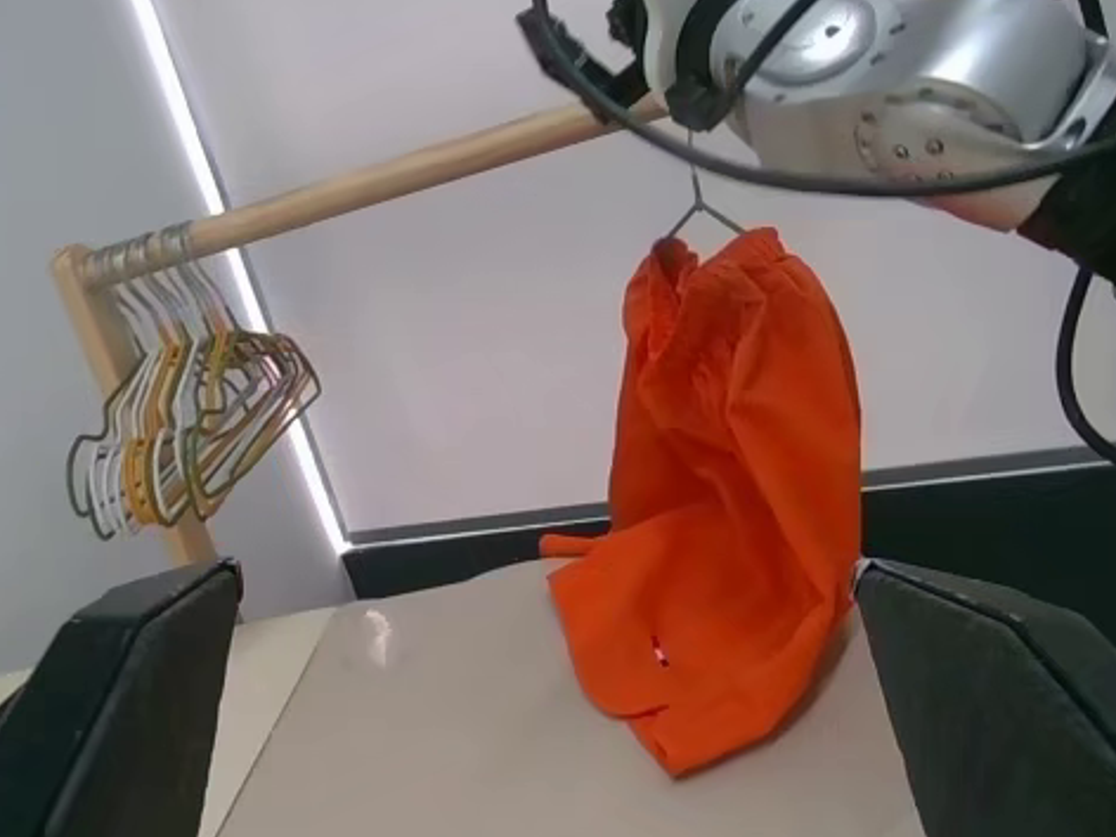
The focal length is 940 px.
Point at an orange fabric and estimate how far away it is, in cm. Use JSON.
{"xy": [701, 613], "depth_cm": 55.2}
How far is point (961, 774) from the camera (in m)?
0.083
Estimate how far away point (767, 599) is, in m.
0.528
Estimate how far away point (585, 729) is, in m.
0.495
